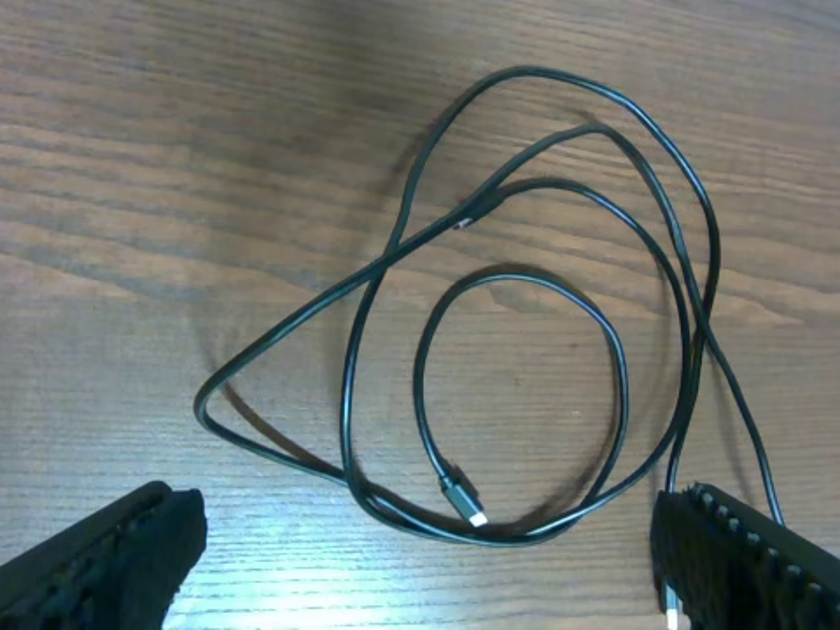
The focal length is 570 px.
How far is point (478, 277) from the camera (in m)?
0.29
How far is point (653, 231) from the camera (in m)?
0.32
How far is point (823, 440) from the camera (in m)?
0.35
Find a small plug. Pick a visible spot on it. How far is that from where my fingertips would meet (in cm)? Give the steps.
Where the fingertips would meet: at (427, 517), depth ≈ 9.5 cm
Small plug: at (457, 489), depth ≈ 27.7 cm
Ahead = object depth - fingertip depth = 27.7 - 9.5 = 18.2 cm
Right of the fingertips ≈ 1.3 cm
Down from the fingertips ≈ 5.1 cm
Distance = sqrt(ahead^2 + right^2 + down^2) = sqrt(18.2^2 + 1.3^2 + 5.1^2) = 18.9 cm
